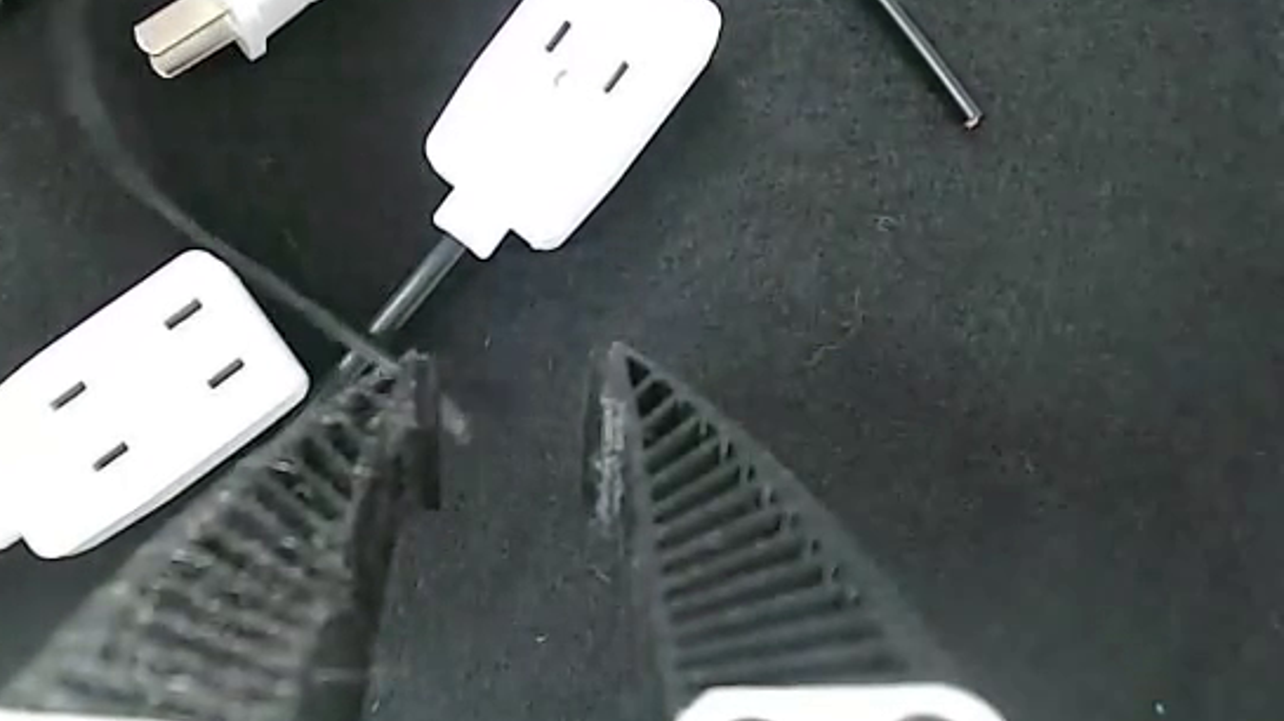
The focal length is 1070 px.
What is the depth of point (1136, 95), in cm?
19.0
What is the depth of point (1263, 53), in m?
0.19
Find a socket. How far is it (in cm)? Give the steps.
Location: (576, 86)
Edges: (485, 46), (635, 160)
Size in pixels = √((635 − 485)² + (160 − 46)²) = 188 px
True size ≈ 3.1 cm
Depth = focal length × true size / size in pixels = 1070 × 3.1 / 188 = 17.6 cm
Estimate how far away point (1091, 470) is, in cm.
17.9
